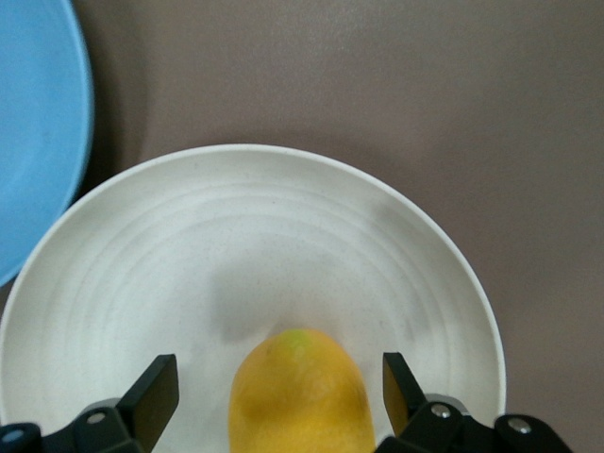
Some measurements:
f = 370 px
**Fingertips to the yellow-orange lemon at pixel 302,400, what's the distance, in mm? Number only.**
28

